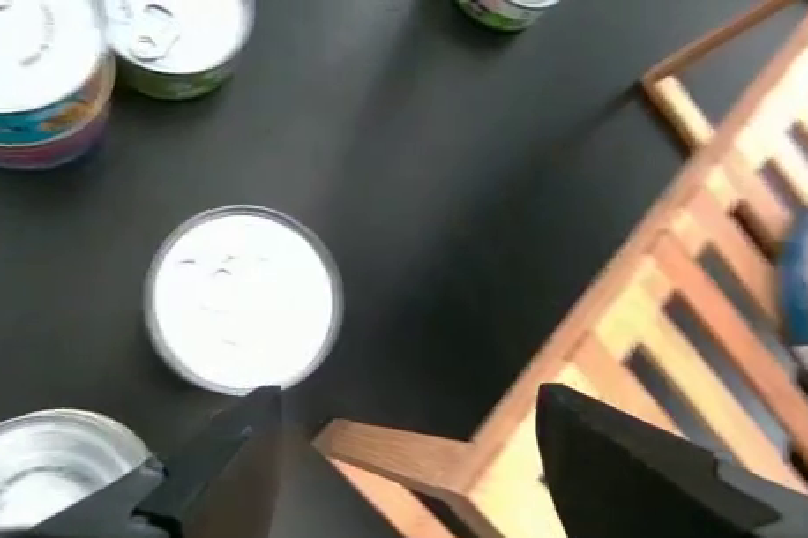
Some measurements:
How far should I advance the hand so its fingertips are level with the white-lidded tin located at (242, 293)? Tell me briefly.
Something like 15.2 cm.
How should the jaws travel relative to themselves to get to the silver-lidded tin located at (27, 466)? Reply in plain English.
To get to the silver-lidded tin located at (27, 466): 13.1 cm to the left, 7.1 cm down and 8.4 cm forward.
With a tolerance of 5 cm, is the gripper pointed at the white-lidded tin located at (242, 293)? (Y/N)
N
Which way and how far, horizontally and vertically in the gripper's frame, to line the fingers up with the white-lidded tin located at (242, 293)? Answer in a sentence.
To center the white-lidded tin located at (242, 293) on the tool axis, the gripper moves 5.8 cm to the left and 2.6 cm down.
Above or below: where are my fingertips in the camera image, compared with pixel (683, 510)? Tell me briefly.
The fingertips appear above pixel (683, 510) in the camera image.
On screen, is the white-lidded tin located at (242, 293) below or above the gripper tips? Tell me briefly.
The white-lidded tin located at (242, 293) appears above the gripper tips in the image.
